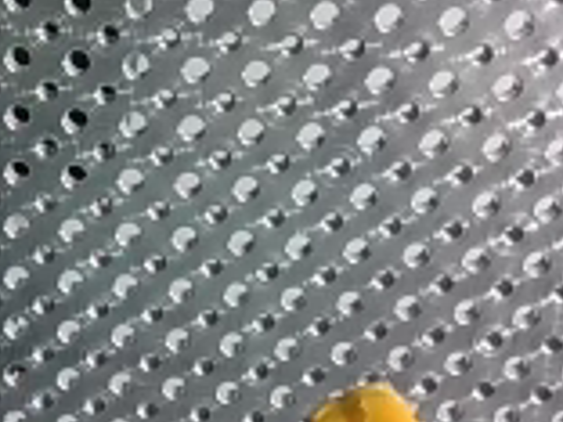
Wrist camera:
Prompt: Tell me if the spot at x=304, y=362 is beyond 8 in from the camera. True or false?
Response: True

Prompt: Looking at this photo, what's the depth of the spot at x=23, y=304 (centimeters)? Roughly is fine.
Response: About 38 cm

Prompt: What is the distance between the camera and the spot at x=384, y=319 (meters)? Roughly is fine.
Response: About 0.39 m

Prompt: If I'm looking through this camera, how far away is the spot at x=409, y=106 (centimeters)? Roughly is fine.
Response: About 37 cm

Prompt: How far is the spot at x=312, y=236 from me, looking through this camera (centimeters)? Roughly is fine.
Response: About 38 cm

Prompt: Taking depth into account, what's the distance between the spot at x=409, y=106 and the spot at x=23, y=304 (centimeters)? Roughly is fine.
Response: About 15 cm

